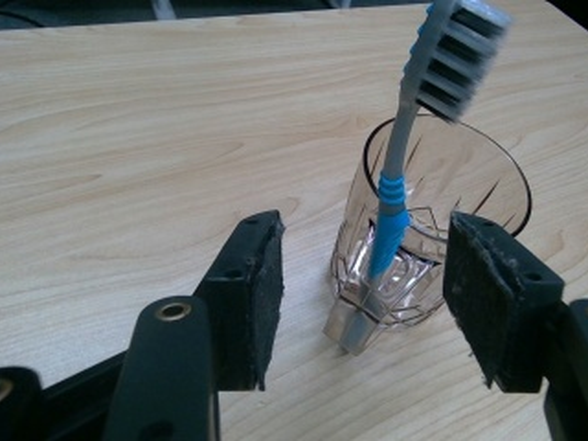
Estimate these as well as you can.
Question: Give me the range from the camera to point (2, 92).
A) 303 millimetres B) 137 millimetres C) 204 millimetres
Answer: A

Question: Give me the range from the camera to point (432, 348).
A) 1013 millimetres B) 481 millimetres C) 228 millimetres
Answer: C

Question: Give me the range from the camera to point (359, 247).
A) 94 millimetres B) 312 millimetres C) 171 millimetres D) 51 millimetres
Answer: C

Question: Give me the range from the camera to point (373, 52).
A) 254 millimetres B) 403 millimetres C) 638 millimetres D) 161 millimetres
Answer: B

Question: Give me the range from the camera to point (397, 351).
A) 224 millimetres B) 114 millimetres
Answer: A

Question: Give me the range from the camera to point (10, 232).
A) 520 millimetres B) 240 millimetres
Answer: B

